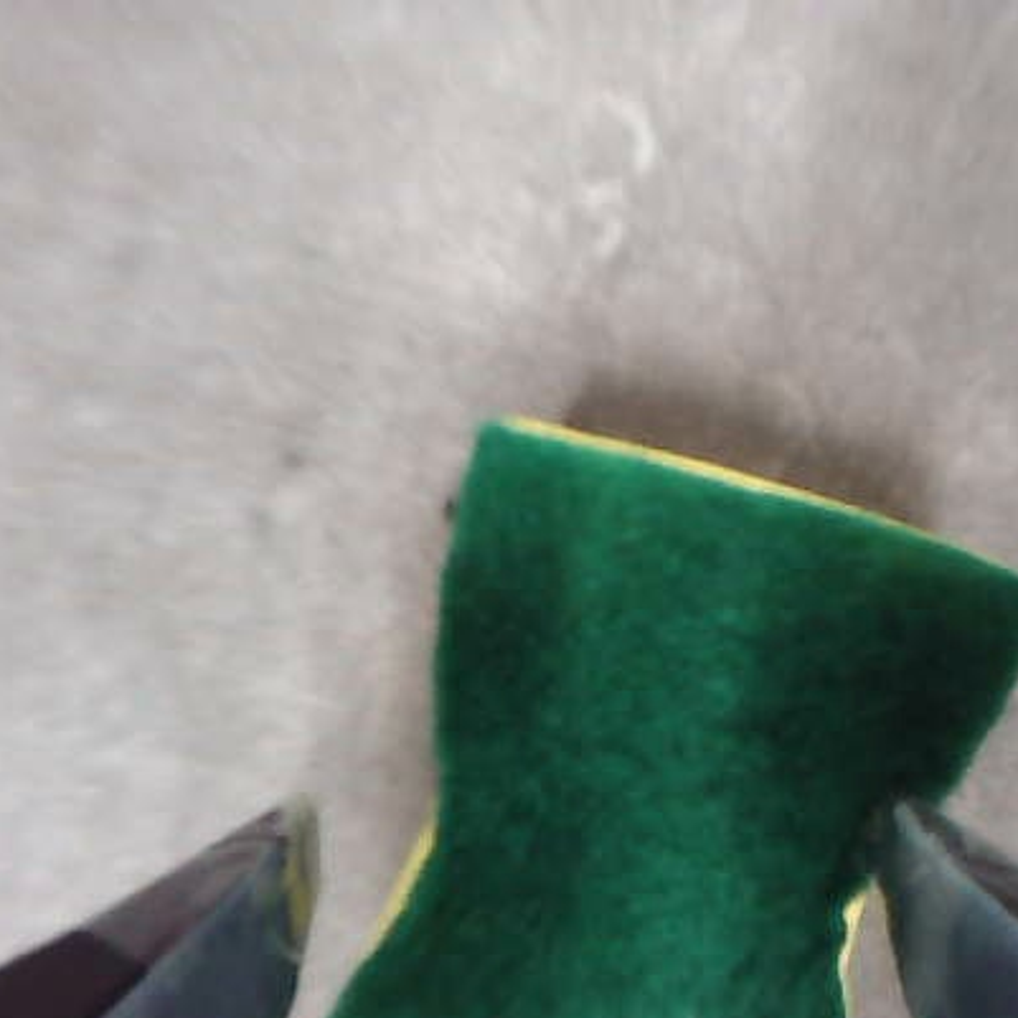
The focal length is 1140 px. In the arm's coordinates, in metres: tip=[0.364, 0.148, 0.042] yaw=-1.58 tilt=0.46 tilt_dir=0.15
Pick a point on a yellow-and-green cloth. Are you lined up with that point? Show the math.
Yellow-and-green cloth: pixel (684, 813)
Going straight down, the gripper lands at: (600, 827)
Gap right in the picture ≈ 0.010 m
Gap up in the picture ≈ 0.003 m
Picture right, in the arm's axes = (cos(yaw), sin(yaw)) = (cos(-1.58), sin(-1.58)) = (-0.009, -1.000)
Picture up, in the arm's axes = (-sin(yaw), cos(yaw)) = (1.000, -0.009)
Move = gap right * picture right + gap up * picture up = 0.010 * (-0.009, -1.000) + 0.003 * (1.000, -0.009) = (0.003, -0.010) m
Goal = tip + move = (0.364, 0.148) + (0.003, -0.010) = (0.367, 0.138) m
Distance to move = sqrt(0.003^2 + (-0.010)^2) = 0.010 m
Lined up (within 0.02 m)? 0.010 < 0.02, so yes
